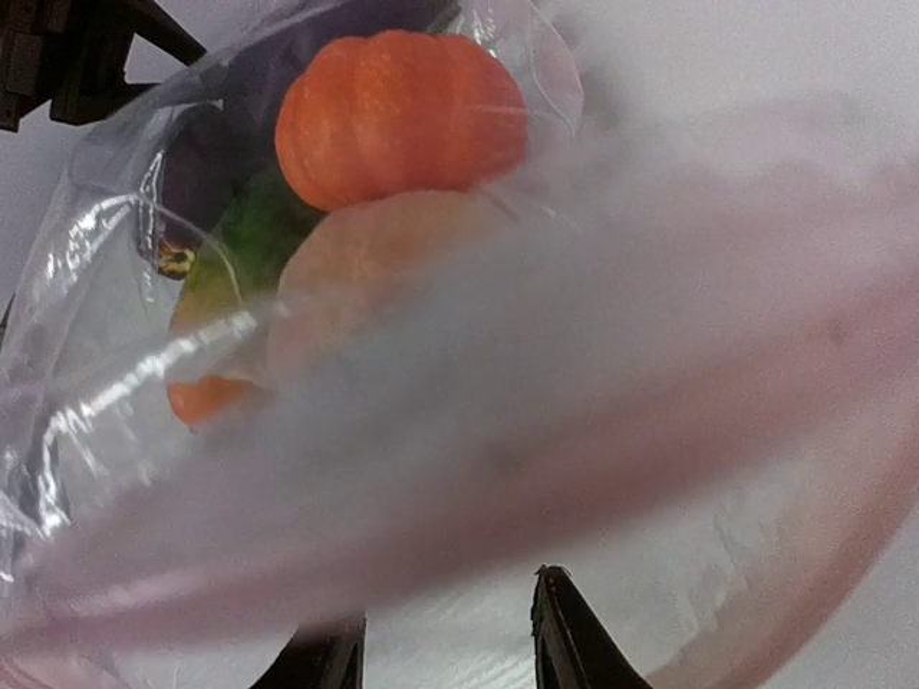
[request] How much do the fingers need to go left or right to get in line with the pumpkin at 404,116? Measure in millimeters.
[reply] Left 12 mm.
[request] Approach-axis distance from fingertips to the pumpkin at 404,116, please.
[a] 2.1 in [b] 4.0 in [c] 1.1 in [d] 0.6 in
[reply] [b]
